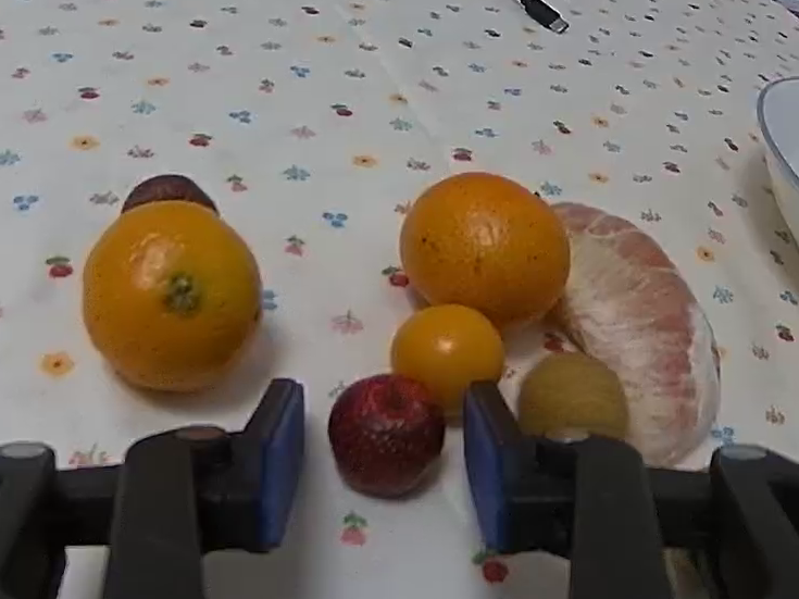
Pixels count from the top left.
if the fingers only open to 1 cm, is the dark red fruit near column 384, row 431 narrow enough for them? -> No
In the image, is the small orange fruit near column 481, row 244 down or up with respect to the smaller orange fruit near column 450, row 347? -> up
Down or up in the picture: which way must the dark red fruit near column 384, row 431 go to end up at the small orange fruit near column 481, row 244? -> up
